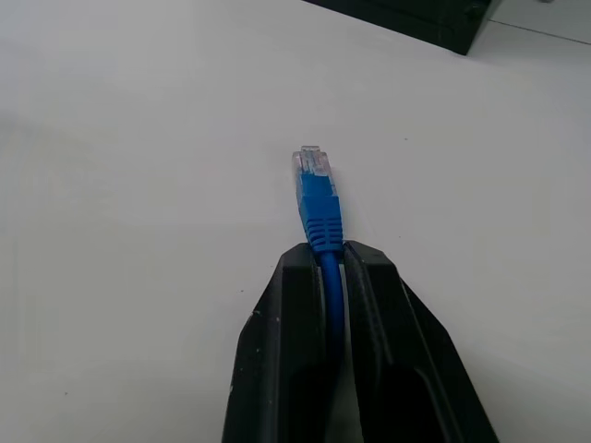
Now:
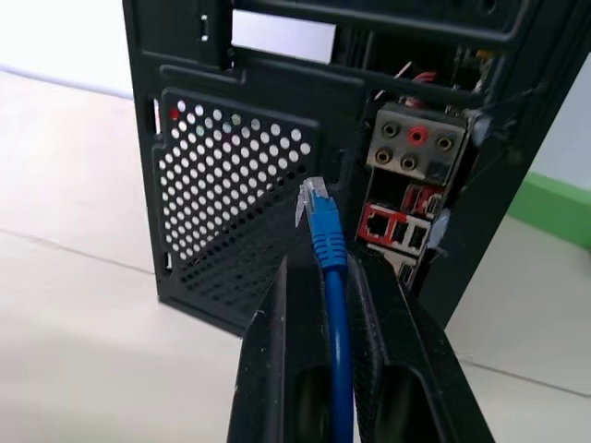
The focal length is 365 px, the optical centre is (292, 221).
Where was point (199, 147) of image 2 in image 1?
out of view
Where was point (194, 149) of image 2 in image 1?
out of view
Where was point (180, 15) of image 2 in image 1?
out of view
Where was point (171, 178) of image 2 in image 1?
out of view
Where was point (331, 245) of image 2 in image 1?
on the gripper
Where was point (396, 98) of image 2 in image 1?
out of view
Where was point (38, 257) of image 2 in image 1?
out of view
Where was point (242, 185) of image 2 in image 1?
out of view
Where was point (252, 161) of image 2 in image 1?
out of view
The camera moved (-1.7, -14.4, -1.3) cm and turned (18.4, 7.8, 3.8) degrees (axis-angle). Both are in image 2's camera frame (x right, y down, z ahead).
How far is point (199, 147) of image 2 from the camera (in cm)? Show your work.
In image 1: out of view, so can't triangulate
Estimated depth ≈ 19.3 cm
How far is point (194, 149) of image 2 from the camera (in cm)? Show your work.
In image 1: out of view, so can't triangulate
Estimated depth ≈ 19.5 cm
